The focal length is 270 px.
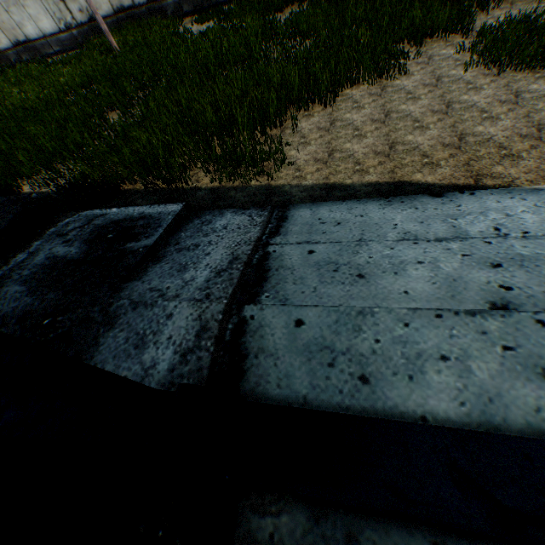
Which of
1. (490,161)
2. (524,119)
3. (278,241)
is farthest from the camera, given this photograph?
(524,119)

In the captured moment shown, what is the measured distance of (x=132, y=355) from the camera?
265 centimetres

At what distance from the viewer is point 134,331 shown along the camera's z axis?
281cm

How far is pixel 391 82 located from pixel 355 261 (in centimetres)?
505

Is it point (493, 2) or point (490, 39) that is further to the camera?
point (493, 2)

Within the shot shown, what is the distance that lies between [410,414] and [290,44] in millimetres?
9416

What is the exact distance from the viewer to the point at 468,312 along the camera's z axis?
2.16 metres

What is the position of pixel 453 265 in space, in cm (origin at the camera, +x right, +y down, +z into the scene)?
(173, -7, 260)

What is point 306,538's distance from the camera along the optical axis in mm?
1650

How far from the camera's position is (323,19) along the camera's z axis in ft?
27.3

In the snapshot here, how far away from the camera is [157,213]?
4605mm

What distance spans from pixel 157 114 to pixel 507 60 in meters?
7.23

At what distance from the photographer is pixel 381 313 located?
231 centimetres

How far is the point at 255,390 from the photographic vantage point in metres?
2.20

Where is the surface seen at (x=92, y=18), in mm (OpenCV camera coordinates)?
(-9455, -13344, 14305)

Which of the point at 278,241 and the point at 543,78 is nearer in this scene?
the point at 278,241

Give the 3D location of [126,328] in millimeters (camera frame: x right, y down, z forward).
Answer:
(-1531, 585, 2857)

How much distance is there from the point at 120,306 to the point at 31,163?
6.71 m

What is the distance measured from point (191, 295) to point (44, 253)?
3.11m

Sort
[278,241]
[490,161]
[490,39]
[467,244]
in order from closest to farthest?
[467,244] < [278,241] < [490,161] < [490,39]

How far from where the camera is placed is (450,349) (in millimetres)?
2041

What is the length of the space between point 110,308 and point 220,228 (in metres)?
1.81

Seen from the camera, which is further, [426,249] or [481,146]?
[481,146]
